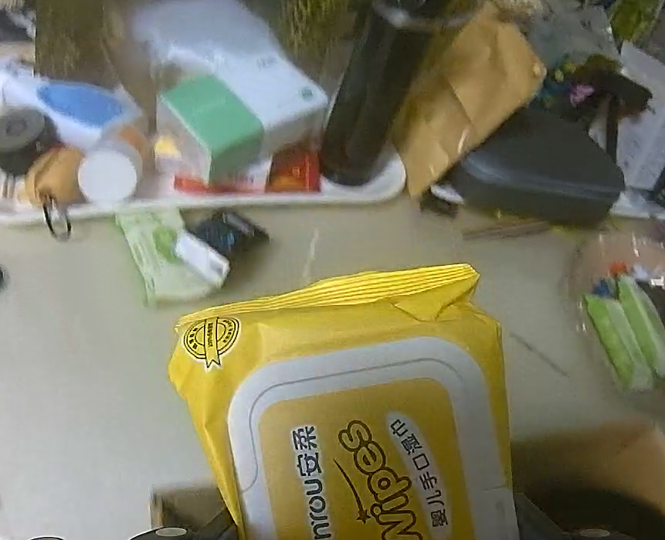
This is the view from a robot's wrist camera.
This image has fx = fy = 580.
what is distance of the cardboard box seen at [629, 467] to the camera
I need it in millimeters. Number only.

268

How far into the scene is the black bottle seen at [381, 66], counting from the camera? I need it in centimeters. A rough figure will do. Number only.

48

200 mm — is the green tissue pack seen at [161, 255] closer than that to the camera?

No

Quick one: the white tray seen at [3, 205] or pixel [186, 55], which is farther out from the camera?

pixel [186, 55]

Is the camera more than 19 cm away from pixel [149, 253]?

Yes

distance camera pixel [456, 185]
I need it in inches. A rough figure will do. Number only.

23

